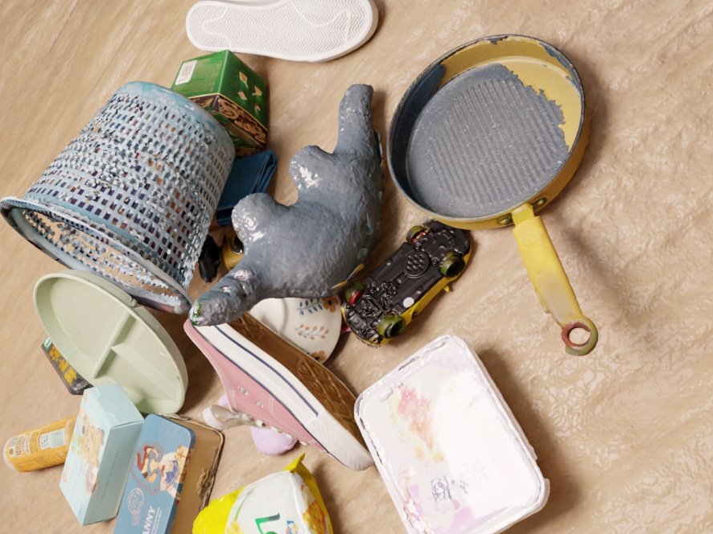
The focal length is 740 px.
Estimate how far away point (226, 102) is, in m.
0.877
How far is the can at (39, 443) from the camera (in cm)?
102.4
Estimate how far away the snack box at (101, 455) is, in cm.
92.9
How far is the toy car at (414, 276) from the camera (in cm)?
74.9
